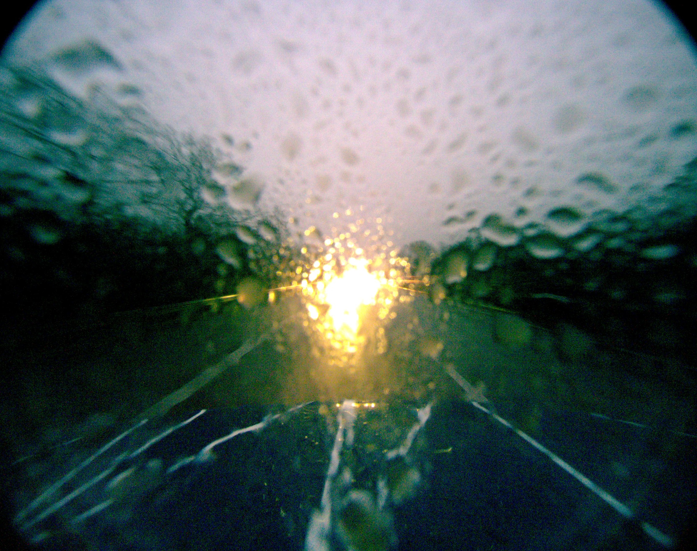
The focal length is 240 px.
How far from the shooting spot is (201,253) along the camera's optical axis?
160 ft

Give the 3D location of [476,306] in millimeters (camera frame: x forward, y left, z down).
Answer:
(11706, -6070, 1370)

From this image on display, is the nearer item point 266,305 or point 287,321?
point 287,321

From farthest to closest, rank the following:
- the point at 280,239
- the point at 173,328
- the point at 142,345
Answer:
1. the point at 280,239
2. the point at 173,328
3. the point at 142,345

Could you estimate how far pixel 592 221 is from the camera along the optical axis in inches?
2285

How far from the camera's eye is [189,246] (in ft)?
127

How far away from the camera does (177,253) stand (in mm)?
41120

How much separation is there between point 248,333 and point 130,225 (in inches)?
876

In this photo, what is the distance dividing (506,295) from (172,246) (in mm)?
43358

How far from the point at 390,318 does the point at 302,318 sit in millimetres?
3560

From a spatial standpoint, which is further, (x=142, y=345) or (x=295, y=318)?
(x=295, y=318)

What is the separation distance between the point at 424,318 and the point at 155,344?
8499 millimetres

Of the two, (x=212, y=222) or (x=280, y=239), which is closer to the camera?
(x=212, y=222)

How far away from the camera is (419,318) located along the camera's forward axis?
919 cm

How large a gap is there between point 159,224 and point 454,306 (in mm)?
29937

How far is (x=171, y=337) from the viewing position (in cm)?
752

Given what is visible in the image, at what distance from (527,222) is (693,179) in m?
23.9

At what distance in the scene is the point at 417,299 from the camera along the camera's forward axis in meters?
16.3

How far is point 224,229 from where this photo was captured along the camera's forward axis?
126 ft

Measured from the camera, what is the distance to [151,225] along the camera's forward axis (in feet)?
78.3

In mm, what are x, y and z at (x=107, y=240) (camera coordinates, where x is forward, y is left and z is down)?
(24902, 24611, -3817)

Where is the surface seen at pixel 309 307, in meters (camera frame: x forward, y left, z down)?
(13.97, 2.33, 1.64)

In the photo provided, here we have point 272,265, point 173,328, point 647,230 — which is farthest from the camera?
point 272,265
